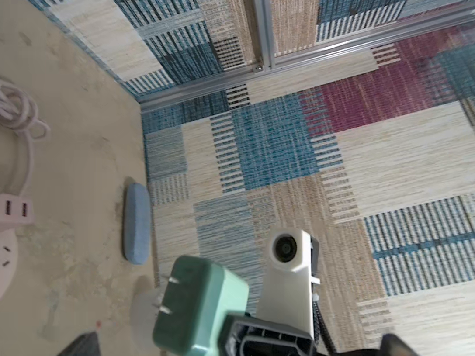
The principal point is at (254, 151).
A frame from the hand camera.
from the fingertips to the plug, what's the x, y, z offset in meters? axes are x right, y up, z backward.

(-0.018, -0.021, -0.044)

